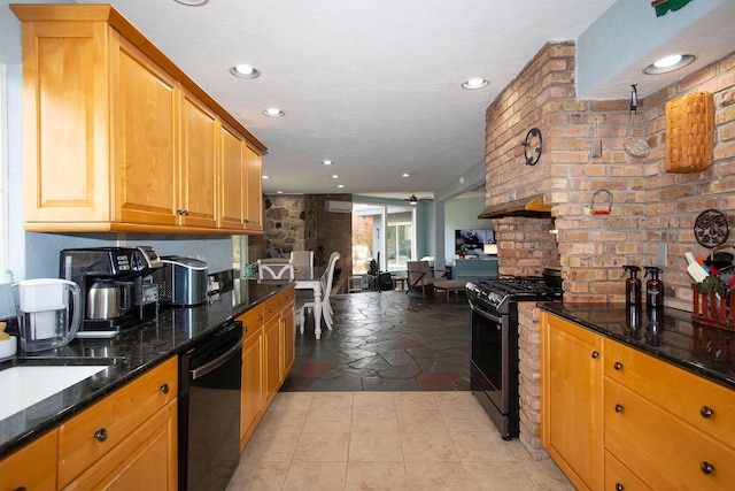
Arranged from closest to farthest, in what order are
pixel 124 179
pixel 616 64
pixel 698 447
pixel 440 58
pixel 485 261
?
pixel 698 447 < pixel 124 179 < pixel 616 64 < pixel 440 58 < pixel 485 261

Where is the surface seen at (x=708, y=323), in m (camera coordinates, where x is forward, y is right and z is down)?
(1.62, 1.44, 0.33)

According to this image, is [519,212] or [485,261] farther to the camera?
[485,261]

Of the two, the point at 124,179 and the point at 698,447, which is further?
the point at 124,179

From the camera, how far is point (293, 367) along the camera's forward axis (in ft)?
12.2

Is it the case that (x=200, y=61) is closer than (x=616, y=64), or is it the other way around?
(x=616, y=64)

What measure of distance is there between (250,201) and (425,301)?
4.97 m

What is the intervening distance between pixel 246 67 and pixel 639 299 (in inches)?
106

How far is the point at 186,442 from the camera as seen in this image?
4.80ft

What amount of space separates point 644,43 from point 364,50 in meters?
1.39

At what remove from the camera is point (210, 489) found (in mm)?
1659

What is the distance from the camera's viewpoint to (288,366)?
10.7 feet

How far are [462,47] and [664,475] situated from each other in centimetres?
216

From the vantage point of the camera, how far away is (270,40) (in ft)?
7.00

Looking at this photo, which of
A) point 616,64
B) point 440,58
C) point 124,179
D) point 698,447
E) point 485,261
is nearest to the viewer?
point 698,447

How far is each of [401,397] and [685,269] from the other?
205cm

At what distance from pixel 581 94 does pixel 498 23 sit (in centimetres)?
63

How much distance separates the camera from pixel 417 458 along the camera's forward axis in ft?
7.30

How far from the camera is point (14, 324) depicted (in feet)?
4.77

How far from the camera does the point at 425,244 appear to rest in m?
12.4

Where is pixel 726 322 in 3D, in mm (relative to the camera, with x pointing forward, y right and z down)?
(1548, 1453, 311)

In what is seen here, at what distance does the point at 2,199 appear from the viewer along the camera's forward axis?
4.95ft

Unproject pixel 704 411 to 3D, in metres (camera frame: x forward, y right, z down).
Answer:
(1.10, 0.97, 0.47)
